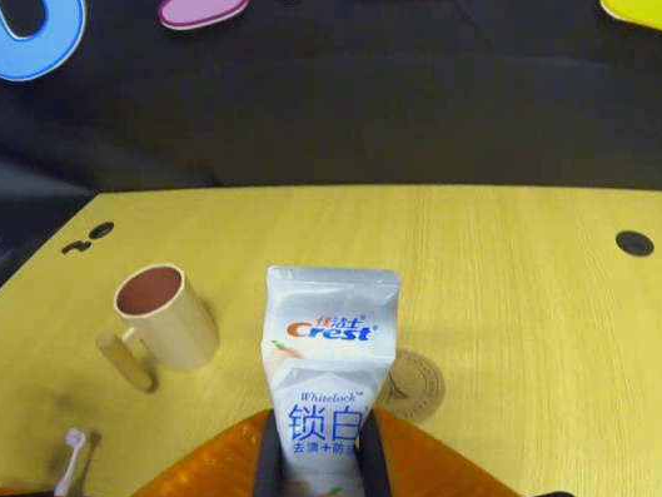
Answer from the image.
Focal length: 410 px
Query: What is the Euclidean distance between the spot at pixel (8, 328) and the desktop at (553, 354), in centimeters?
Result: Approximately 73.7 centimetres
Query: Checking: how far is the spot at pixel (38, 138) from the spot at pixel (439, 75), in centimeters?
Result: Approximately 69.5 centimetres
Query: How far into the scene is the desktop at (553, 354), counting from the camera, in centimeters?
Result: Approximately 33.3 centimetres
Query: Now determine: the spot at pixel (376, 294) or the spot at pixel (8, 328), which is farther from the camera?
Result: The spot at pixel (8, 328)
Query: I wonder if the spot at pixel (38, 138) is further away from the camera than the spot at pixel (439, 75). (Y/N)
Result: Y
